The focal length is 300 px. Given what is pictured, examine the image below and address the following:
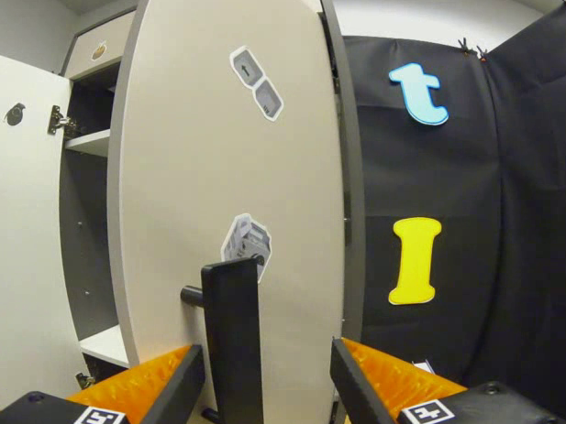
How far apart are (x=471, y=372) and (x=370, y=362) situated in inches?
46.06

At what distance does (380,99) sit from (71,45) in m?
0.935

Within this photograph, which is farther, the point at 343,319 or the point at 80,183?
the point at 80,183

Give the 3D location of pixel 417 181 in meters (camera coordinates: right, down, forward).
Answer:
(0.441, -0.111, 0.880)

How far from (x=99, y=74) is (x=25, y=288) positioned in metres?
0.466

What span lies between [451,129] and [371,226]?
1.598 ft

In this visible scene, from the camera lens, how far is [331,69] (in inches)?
12.63

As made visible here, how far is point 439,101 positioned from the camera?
34.24 inches

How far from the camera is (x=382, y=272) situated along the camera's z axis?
2.930 feet

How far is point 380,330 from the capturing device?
88.9cm

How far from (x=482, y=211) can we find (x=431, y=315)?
0.438 metres

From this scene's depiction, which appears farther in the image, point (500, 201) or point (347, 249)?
point (500, 201)

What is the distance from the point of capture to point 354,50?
3.021 feet

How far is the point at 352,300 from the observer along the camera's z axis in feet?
0.996

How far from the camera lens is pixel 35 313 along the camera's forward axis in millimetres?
330

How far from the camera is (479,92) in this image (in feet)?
2.765

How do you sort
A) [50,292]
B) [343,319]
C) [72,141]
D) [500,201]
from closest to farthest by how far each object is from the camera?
[343,319] → [50,292] → [72,141] → [500,201]

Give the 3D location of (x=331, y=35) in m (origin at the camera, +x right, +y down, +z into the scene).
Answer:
(0.069, -0.260, 0.312)

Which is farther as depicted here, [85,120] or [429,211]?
[429,211]

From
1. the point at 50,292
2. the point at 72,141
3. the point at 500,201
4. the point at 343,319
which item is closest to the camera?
the point at 343,319

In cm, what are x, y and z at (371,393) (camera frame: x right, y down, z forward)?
(3.5, 7.6, 8.6)

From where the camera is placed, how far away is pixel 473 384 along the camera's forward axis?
2.493 ft

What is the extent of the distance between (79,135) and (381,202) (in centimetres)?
85.1
